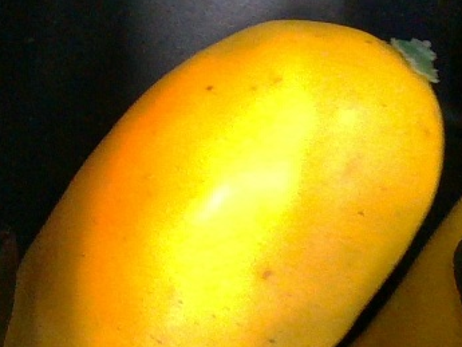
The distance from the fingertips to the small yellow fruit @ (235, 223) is 1.9 centimeters.
